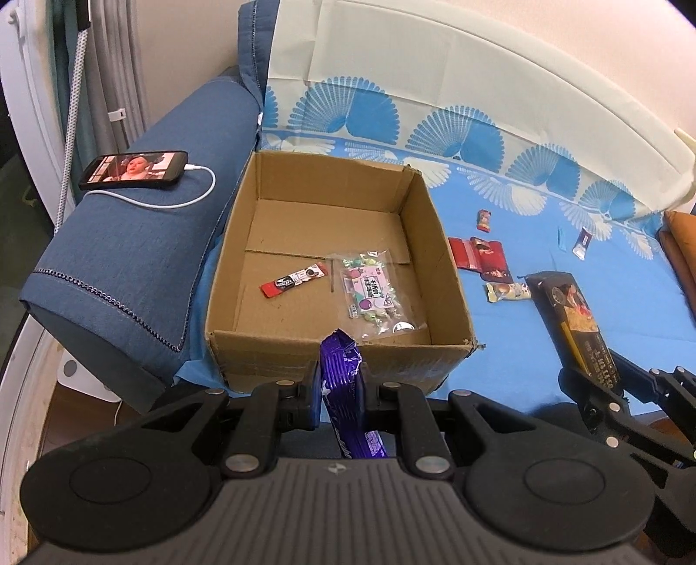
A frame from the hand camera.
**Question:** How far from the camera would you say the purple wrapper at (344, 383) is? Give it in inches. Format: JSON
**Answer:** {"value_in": 5.6}

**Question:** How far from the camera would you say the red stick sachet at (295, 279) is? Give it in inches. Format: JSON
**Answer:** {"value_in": 18.0}

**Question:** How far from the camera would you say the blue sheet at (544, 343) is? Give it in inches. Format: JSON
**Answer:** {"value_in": 19.0}

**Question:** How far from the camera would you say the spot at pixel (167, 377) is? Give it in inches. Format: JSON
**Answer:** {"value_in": 13.6}

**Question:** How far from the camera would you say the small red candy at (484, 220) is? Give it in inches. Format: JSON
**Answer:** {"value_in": 25.7}

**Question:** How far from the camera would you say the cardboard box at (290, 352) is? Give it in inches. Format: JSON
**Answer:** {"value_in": 12.0}

